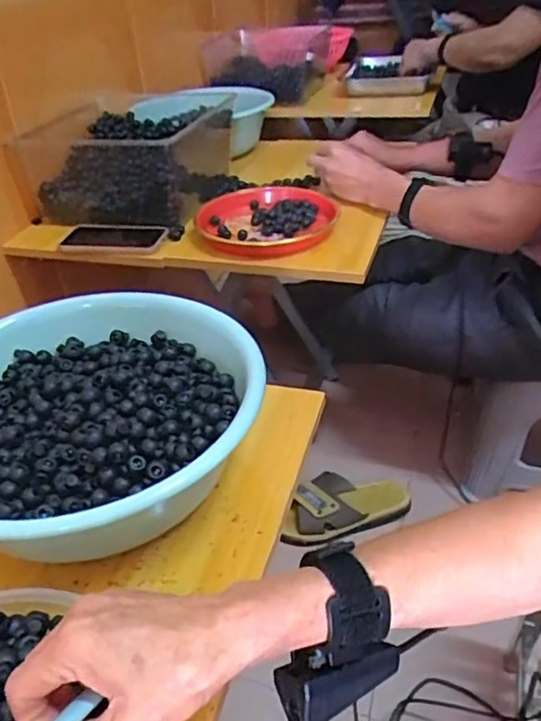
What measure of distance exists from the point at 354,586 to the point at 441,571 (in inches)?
1.94

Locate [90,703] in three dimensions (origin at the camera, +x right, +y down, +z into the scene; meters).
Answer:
(-0.089, 0.170, 0.277)

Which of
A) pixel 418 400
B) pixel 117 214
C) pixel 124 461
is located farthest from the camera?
pixel 418 400

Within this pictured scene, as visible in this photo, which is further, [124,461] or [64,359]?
[64,359]

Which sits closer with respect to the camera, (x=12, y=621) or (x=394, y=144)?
(x=12, y=621)

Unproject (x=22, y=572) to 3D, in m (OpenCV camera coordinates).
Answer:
(-0.189, 0.162, 0.430)

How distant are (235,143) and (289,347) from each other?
0.446 m

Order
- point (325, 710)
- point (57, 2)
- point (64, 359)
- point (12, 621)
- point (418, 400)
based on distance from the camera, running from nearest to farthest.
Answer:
point (325, 710), point (12, 621), point (64, 359), point (57, 2), point (418, 400)

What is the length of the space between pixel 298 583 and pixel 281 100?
1.286 m

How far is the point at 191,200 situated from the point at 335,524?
61.1 centimetres

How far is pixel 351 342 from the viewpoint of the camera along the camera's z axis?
1272 millimetres

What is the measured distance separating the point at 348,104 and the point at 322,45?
0.150 metres

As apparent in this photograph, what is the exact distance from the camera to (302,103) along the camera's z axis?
54.58 inches

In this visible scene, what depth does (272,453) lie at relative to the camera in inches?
21.31

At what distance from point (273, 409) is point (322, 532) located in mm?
510

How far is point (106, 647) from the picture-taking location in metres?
0.267

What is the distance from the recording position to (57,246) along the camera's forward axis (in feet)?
2.947

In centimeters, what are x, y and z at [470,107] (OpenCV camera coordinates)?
(48.3, -61.0, 149.5)

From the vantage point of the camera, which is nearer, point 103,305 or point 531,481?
point 103,305

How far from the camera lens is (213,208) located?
0.960 metres

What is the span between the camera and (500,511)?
1.106 ft

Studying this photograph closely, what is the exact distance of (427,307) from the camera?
3.524 ft

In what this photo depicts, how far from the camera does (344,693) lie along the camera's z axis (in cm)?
31.7
